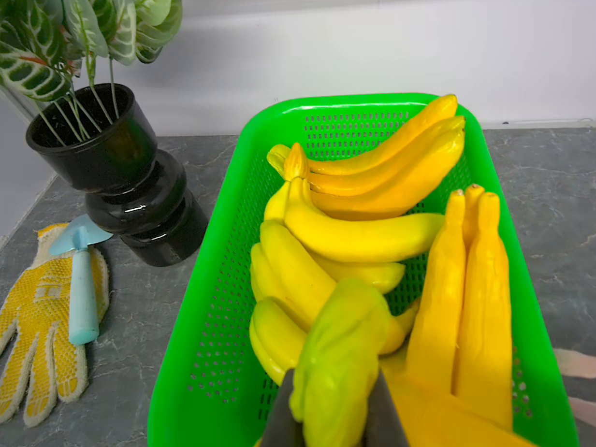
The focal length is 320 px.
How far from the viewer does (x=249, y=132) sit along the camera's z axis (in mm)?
384

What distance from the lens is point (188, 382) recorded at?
25.2 cm

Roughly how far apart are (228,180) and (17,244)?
1.162ft

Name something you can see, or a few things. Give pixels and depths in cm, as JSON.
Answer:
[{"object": "green basket", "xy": [199, 334], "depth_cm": 26.8}, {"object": "small blue shovel", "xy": [83, 289], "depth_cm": 38.2}]

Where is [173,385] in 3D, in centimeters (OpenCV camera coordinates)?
(-8.7, 10.6, 24.4)

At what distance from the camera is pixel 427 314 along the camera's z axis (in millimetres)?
225

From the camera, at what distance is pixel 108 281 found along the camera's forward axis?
420 mm

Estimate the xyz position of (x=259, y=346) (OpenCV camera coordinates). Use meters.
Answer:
(-0.028, 0.088, 0.260)

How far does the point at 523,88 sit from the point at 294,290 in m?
0.436

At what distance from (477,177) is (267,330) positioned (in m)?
0.225

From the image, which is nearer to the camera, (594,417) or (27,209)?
(594,417)

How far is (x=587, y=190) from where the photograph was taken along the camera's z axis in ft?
1.234

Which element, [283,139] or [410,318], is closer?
[410,318]

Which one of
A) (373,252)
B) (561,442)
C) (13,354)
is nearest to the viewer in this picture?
(561,442)

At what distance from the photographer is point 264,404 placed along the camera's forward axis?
0.313m

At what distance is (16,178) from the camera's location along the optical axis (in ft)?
1.803

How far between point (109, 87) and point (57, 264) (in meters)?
0.233

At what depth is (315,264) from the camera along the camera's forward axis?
0.276 meters
